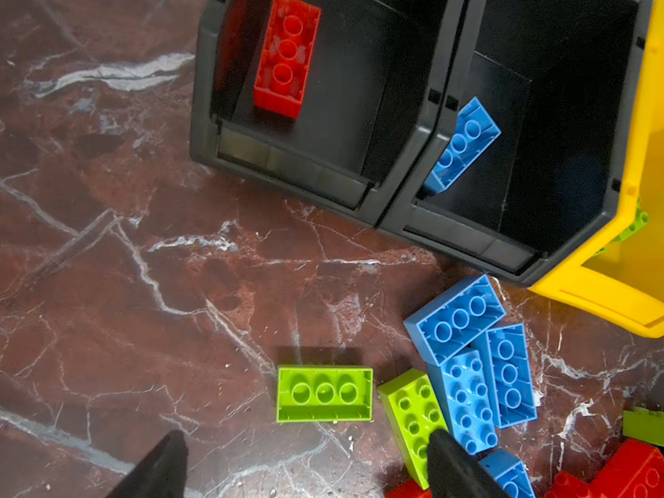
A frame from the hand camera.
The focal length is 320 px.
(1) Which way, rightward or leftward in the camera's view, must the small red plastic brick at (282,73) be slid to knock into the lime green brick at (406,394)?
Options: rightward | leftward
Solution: rightward
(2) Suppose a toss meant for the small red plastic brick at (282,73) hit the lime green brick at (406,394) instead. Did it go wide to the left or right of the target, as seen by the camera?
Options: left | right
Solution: right
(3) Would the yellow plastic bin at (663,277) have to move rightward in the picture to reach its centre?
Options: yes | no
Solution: no
